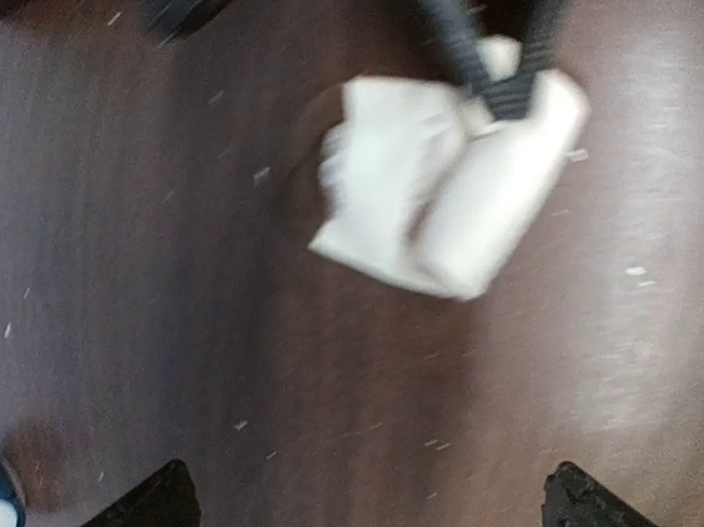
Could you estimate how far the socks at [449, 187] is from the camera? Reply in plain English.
The socks at [449, 187] appears at a camera distance of 13.7 centimeters.
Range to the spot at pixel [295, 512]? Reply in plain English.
From the viewpoint of this photo, the spot at pixel [295, 512] is 19.1 centimeters away.
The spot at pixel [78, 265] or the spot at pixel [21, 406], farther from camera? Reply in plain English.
Comparing how far the spot at pixel [78, 265] and the spot at pixel [21, 406] are from the camera, the farther is the spot at pixel [21, 406].
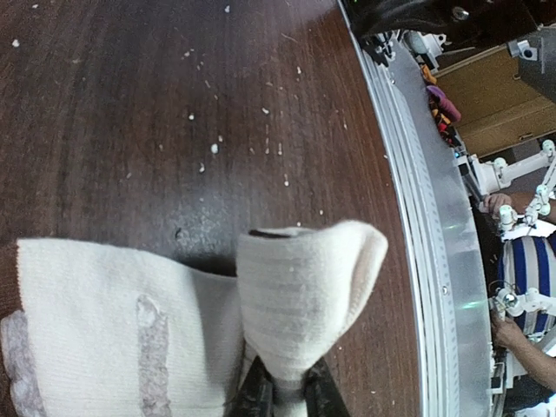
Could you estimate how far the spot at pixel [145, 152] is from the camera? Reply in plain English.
The spot at pixel [145, 152] appears at a camera distance of 9.1 centimeters.
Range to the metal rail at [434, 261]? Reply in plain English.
From the viewpoint of this photo, the metal rail at [434, 261] is 28.0 centimeters away.
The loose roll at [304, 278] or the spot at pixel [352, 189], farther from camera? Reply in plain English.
Comparing how far the loose roll at [304, 278] and the spot at pixel [352, 189] are from the camera, the farther is the spot at pixel [352, 189].
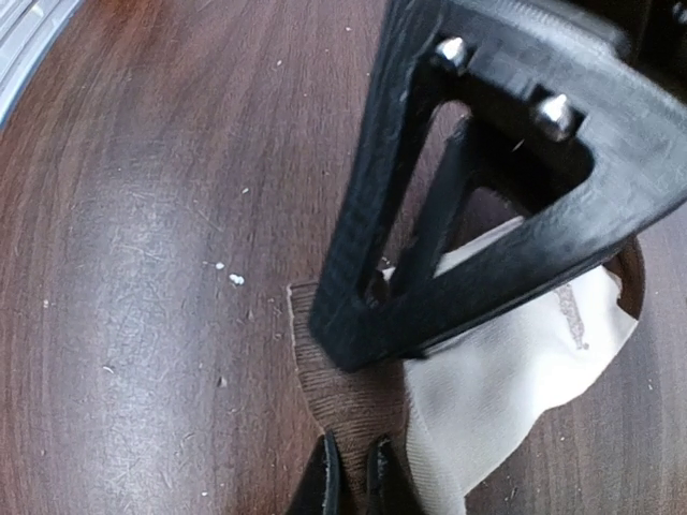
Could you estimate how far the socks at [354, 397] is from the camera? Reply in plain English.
The socks at [354, 397] appears at a camera distance of 9.9 centimeters.
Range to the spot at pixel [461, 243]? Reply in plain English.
From the viewpoint of this photo, the spot at pixel [461, 243] is 13.2 centimeters away.
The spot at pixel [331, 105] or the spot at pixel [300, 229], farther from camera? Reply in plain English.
Comparing how far the spot at pixel [331, 105] and the spot at pixel [300, 229] are from the camera, the farther is the spot at pixel [331, 105].
